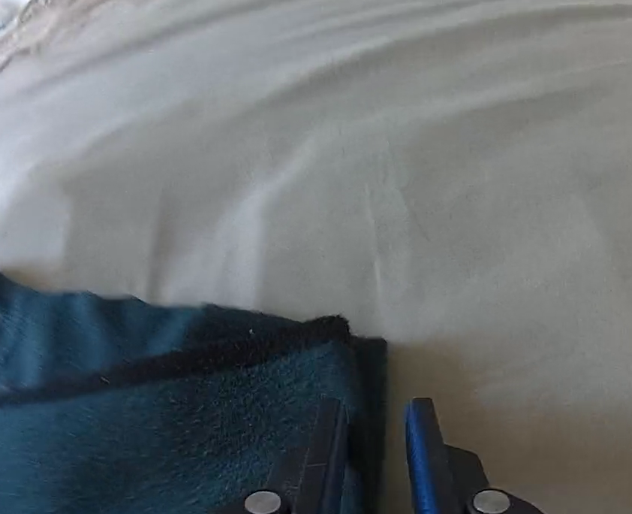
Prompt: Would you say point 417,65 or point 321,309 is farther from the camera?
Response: point 417,65

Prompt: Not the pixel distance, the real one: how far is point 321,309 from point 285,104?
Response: 14.4 cm

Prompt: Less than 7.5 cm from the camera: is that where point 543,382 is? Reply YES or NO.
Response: NO

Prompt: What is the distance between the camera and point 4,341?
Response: 19.4 cm

